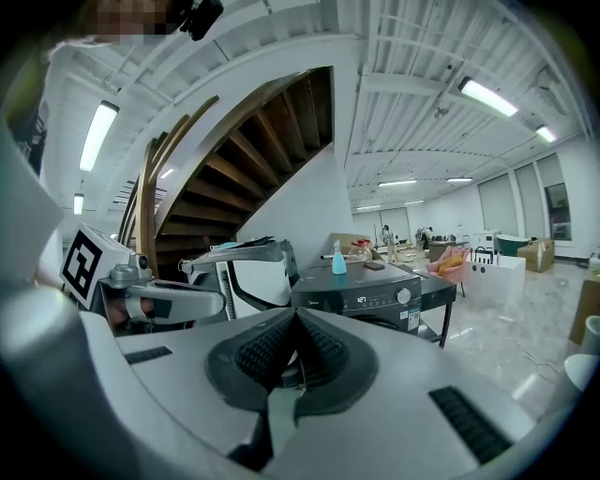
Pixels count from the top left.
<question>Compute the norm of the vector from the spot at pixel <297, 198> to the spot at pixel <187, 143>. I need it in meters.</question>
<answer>1.54 meters</answer>
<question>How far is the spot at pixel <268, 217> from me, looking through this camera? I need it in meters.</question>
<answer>2.13 meters</answer>
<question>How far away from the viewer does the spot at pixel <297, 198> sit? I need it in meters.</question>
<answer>2.09 meters</answer>
